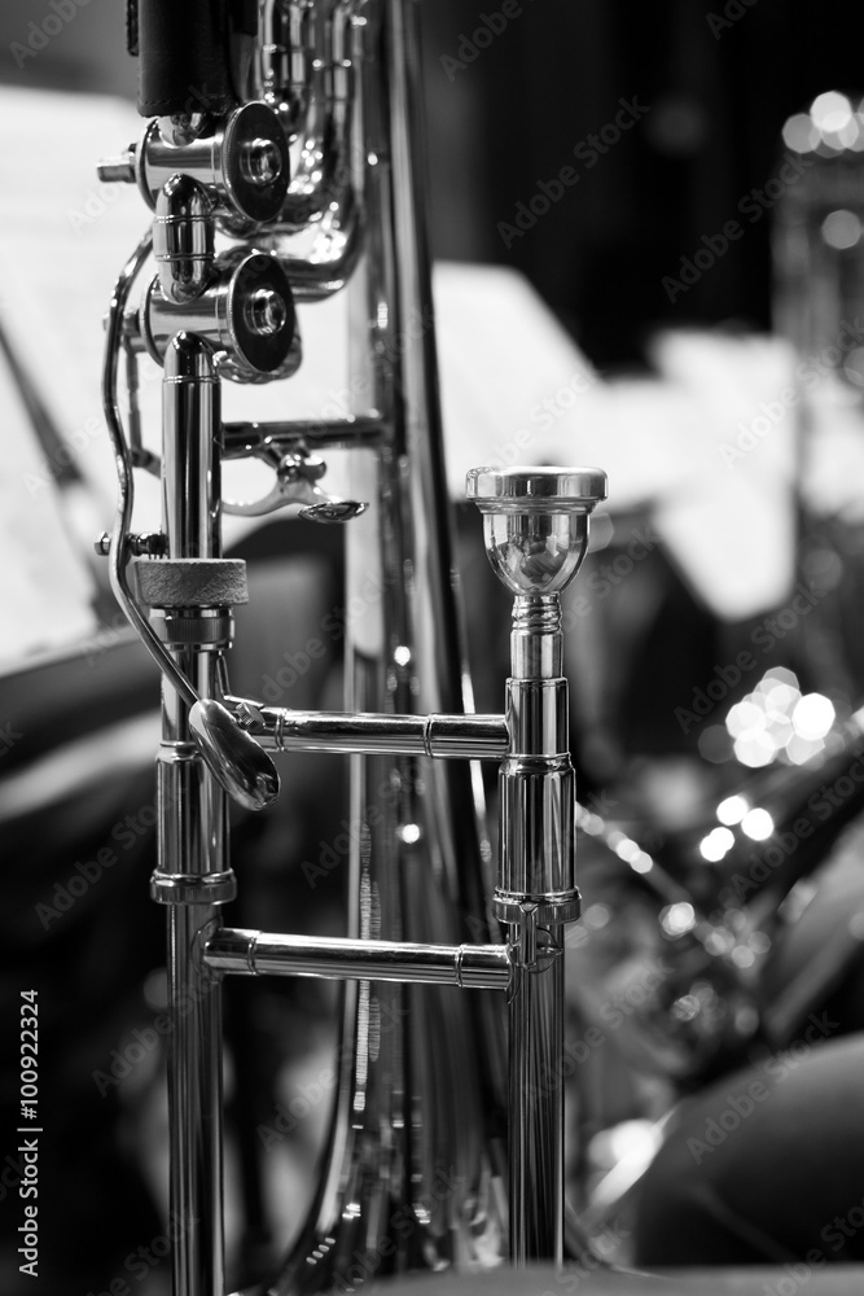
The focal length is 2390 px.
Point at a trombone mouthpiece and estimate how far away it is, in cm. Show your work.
Pixel: (535, 522)
Endpoints: (533, 595), (538, 468)
Size in pixels = sqrt((538 - 533)**2 + (595 - 468)**2) = 127 px
Physical size ~ 3.5 cm
Depth = focal length * physical size / size in pixels = 2390 * 3.5 / 127 = 65.9 cm
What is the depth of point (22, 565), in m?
0.906
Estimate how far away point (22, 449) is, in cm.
92.5
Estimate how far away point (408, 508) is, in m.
0.814
